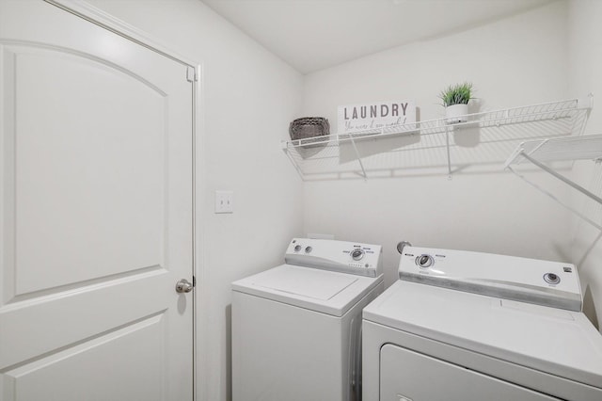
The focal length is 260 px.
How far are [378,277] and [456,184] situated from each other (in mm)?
808

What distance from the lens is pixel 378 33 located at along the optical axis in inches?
70.6

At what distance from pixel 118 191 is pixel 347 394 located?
138cm

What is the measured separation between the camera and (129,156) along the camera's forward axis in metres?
1.18

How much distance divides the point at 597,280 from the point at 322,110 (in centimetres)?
197

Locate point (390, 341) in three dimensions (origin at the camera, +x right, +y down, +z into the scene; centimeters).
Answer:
(36, 56, 105)

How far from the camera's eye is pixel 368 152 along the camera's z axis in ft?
6.76

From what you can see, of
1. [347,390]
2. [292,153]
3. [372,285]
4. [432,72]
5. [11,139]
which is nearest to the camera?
[11,139]

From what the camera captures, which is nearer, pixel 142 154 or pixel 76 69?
pixel 76 69

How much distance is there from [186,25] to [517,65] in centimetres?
193

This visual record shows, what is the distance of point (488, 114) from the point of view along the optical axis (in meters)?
1.56

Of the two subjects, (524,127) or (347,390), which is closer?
(347,390)

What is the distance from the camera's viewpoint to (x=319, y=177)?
2.29m

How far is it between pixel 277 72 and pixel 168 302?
1781mm

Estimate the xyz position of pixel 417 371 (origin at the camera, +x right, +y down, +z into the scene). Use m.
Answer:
(0.44, 0.65, 0.99)

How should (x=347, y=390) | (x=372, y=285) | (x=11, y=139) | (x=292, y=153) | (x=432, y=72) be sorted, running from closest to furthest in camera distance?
(x=11, y=139) < (x=347, y=390) < (x=372, y=285) < (x=432, y=72) < (x=292, y=153)

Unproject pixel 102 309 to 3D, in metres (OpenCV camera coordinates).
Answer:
(-0.84, 0.46, 1.10)

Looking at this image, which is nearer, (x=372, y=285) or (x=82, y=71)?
(x=82, y=71)

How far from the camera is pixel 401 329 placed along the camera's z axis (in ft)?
3.38

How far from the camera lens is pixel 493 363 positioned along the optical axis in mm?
865

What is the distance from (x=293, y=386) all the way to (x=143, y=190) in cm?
119

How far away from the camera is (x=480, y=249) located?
1.65 m

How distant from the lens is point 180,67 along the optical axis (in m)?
1.38
